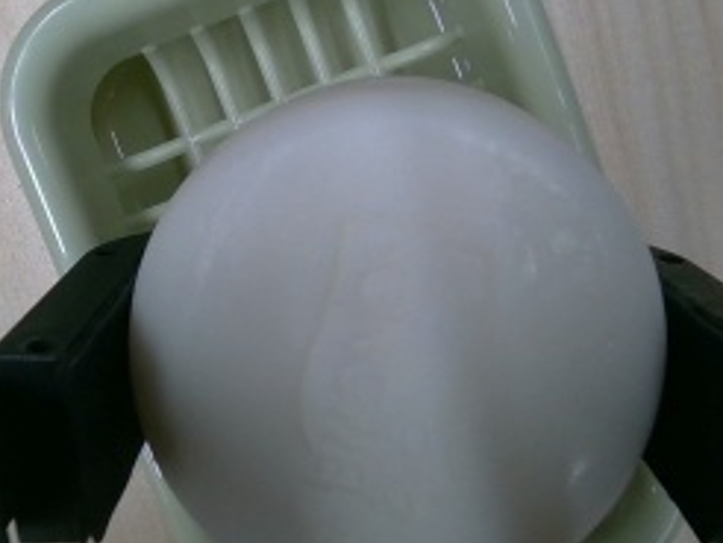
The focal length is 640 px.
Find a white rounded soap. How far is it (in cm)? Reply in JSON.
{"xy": [398, 318], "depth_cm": 6.5}
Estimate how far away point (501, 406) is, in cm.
6.6
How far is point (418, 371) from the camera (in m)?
0.07
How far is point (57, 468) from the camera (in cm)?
6.8
